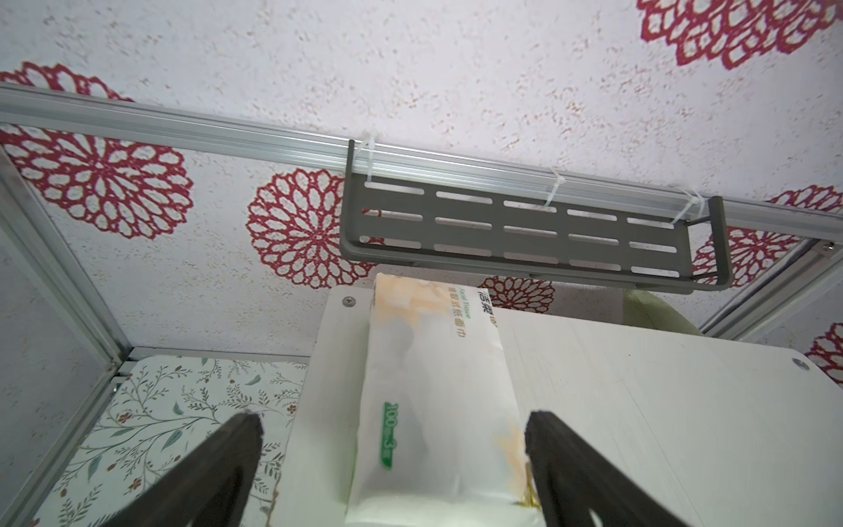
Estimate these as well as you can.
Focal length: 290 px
Query: Does the TCP fall short of the white tissue pack seen at (433, 387) after 9 cm along its heading? (Y/N)
Result: N
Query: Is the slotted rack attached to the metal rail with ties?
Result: Yes, the slotted rack is held to the metal rail with white ties.
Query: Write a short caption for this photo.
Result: A gripper reaches toward a pale package on a white surface, in front of a wall with red flower patterns.
Query: Is the target, the white tissue pack seen at (433, 387), left or right of where the fingers are?
Result: Hmm, right.
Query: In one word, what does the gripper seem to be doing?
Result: Grasping
